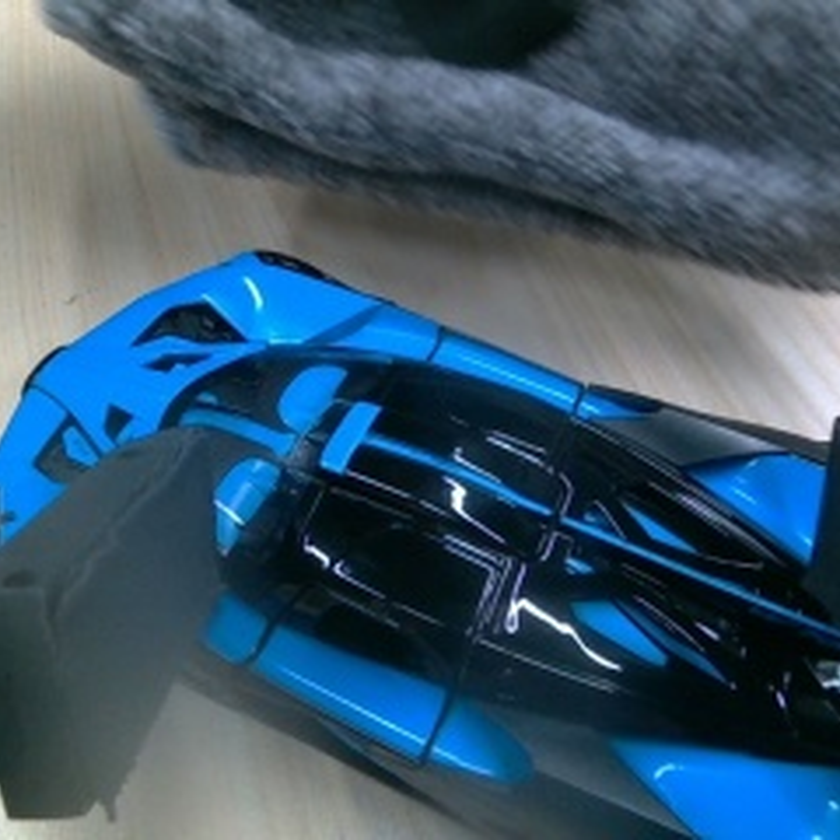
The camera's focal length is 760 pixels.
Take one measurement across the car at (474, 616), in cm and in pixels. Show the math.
Physical span ≈ 5.4 cm
Edges: (414, 789), (559, 377)
Span in the image = sqrt((559 - 414)^2 + (789 - 377)^2) = 437 px
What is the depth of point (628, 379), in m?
0.152
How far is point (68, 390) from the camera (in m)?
0.107
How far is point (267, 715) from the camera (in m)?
0.091
